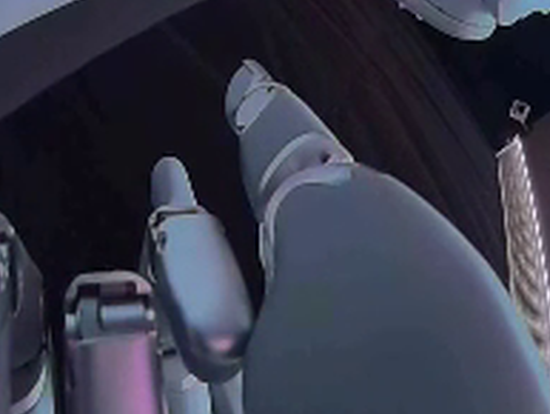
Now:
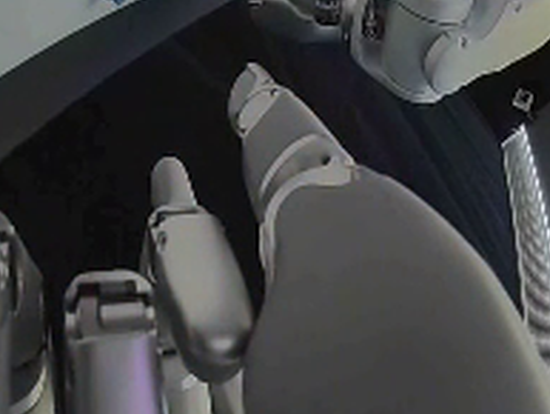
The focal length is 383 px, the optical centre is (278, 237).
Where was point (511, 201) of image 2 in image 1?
[504, 212]
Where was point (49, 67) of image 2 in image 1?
[35, 40]
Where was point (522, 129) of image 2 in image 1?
[517, 140]
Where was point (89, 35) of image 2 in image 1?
[76, 11]
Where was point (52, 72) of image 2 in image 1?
[38, 47]
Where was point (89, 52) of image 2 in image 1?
[76, 30]
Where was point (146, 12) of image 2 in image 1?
out of view
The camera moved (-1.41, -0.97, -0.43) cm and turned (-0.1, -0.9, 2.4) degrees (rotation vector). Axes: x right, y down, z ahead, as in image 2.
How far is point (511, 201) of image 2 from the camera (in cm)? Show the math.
Match in image 1: (504, 212)
Lens distortion: too large to triangulate
Depth ≈ 210.6 cm
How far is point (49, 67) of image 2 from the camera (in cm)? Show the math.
Match in image 1: (35, 40)
Lens distortion: too large to triangulate
Depth ≈ 27.2 cm
